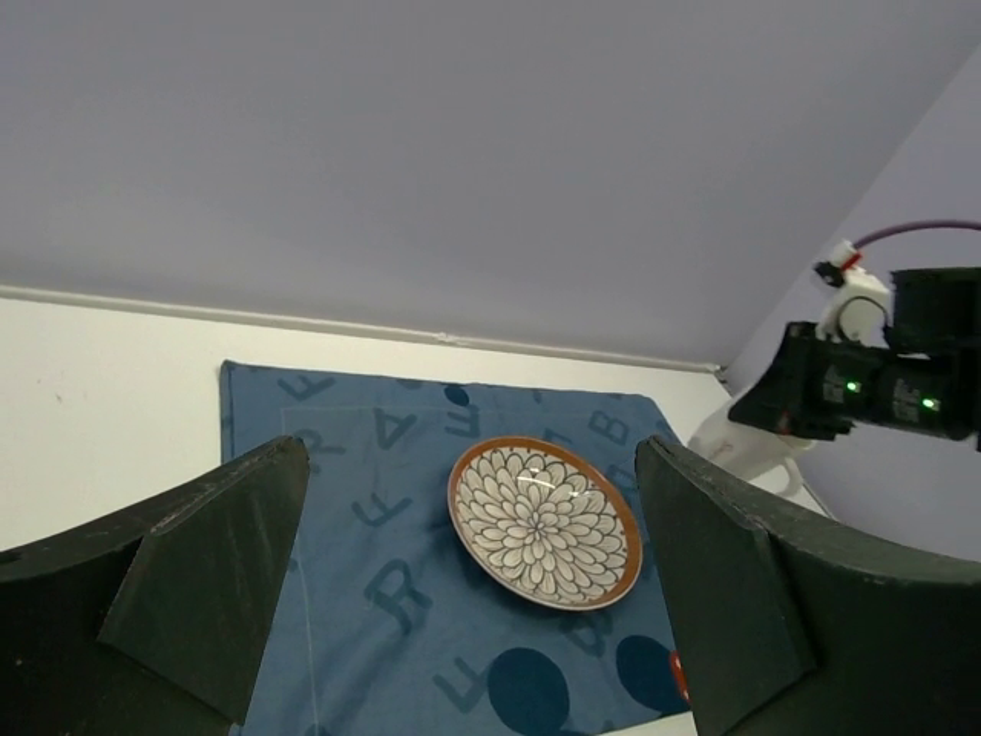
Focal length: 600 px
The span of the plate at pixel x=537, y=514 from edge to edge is 204 mm.
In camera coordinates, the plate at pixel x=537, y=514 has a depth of 619 mm.
